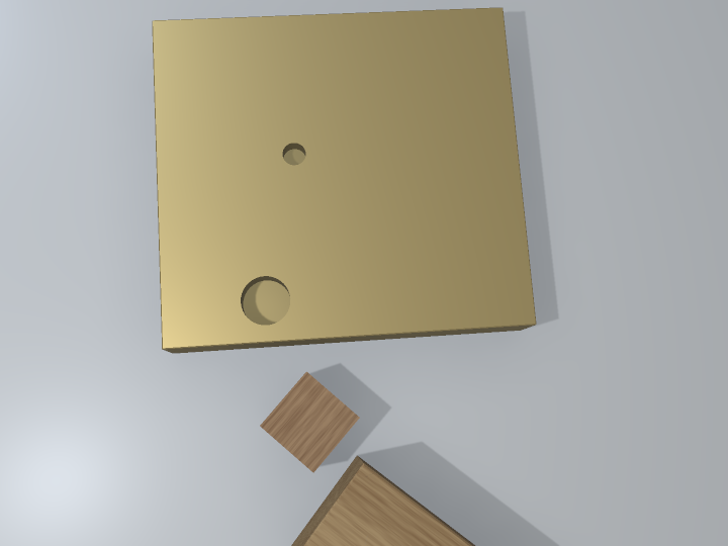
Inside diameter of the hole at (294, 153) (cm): 1.1 cm
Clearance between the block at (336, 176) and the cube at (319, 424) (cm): 1.5 cm
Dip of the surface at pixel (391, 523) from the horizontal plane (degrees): 0°
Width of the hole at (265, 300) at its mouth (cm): 2.4 cm
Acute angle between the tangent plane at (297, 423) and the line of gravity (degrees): 90°
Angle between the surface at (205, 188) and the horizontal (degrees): 0°
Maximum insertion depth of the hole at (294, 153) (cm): 1.0 cm
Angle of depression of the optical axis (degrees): 80°
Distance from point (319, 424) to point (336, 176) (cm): 12.0 cm
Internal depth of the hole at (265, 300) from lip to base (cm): 1.3 cm
